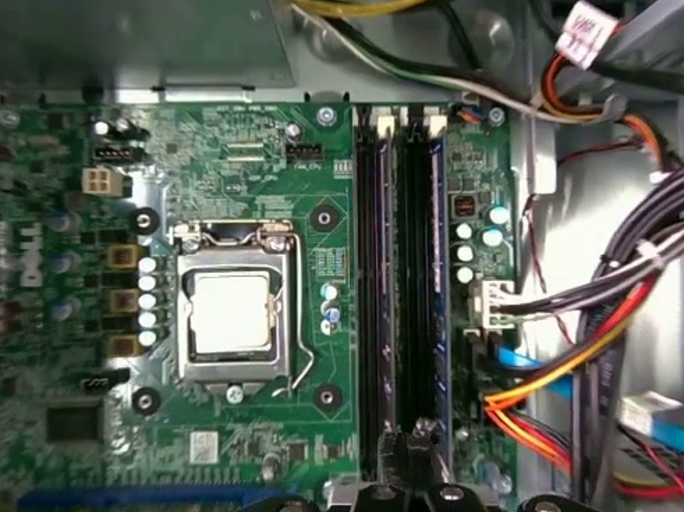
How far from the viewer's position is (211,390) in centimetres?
23.2

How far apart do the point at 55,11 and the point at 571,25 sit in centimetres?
15.6

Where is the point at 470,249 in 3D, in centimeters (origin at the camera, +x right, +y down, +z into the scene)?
(5.2, -0.3, 22.3)

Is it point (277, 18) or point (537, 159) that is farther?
point (537, 159)

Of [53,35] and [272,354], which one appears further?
[272,354]

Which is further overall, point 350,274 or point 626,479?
point 350,274

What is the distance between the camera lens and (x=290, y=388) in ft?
0.759

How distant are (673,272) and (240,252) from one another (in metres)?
0.200

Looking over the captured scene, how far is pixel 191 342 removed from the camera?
9.05 inches

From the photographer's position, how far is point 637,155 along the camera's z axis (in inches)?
9.82

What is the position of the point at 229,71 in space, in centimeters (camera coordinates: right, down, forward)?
(-4.5, -7.4, 22.2)

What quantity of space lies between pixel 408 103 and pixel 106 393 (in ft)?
0.565

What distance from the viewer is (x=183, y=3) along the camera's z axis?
160 millimetres

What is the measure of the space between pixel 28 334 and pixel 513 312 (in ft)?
0.643

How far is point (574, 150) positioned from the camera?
247 millimetres

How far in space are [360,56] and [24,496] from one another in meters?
0.227

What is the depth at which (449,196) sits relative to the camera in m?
0.226

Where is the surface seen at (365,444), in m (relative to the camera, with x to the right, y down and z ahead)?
(0.010, 0.078, 0.229)

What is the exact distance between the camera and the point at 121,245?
230 millimetres

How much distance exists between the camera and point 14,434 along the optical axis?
0.235 m

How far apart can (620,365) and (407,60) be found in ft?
0.503
